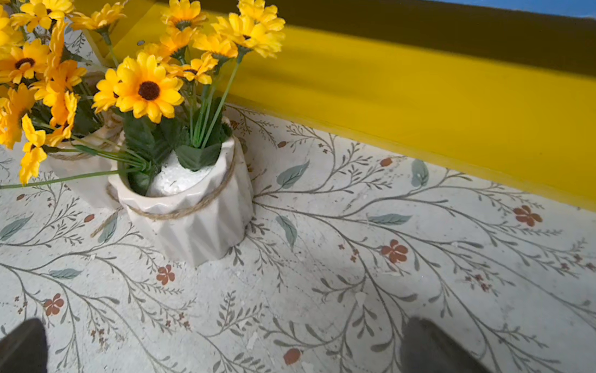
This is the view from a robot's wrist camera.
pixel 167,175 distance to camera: 9.4 inches
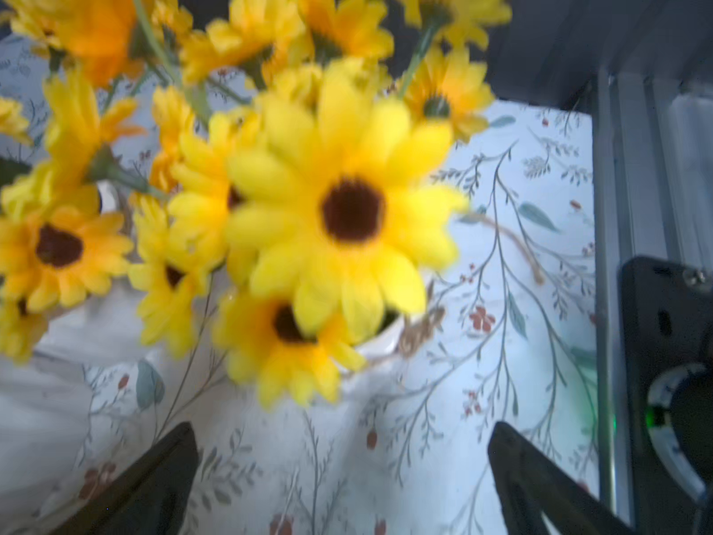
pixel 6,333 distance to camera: 3.3 inches
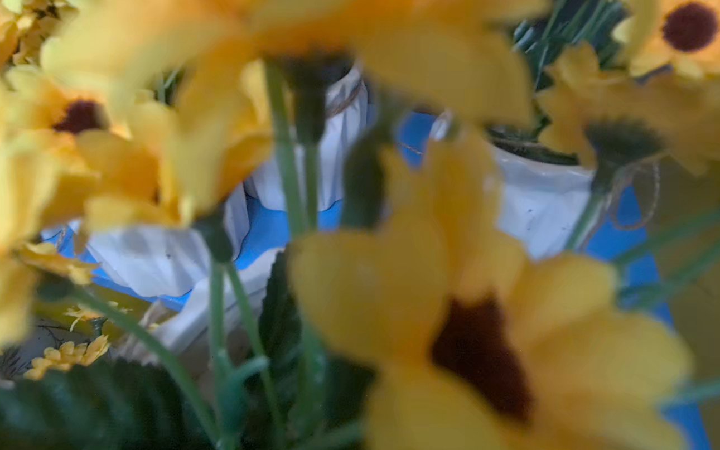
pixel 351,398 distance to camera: 2.3 inches
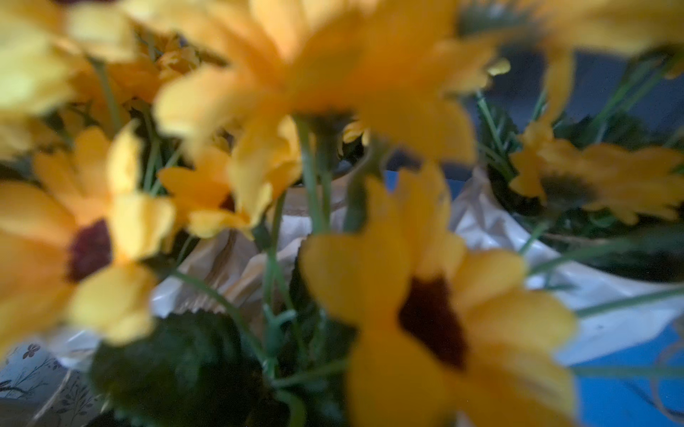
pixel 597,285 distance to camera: 3.5 inches
